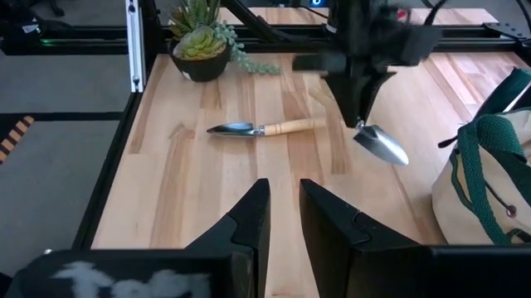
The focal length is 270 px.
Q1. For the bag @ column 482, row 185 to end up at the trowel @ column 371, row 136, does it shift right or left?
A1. Left

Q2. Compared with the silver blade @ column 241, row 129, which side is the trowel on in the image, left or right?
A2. Right

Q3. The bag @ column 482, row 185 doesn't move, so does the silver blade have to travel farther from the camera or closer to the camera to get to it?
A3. Closer

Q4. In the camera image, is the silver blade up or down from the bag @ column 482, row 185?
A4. Up

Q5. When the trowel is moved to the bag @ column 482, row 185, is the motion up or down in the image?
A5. Down

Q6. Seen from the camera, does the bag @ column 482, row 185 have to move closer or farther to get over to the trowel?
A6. Farther

